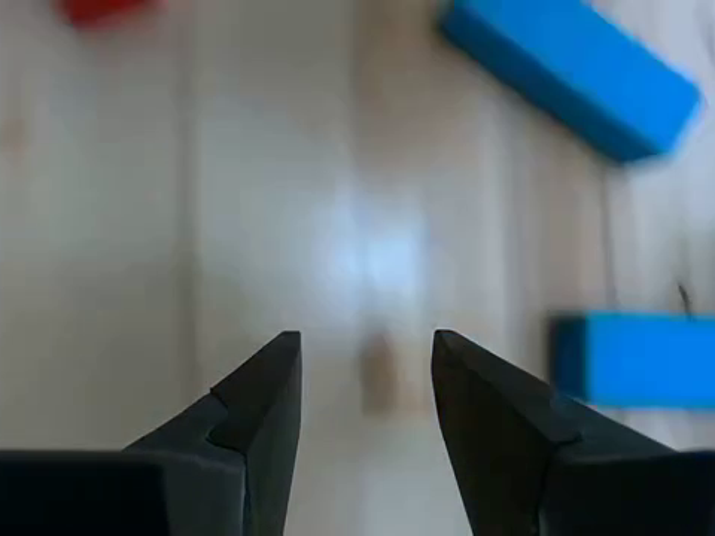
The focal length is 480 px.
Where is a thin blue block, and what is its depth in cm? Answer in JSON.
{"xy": [633, 359], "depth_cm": 12.5}
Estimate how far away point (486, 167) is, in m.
0.143
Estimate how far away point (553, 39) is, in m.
0.134
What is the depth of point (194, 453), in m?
0.058
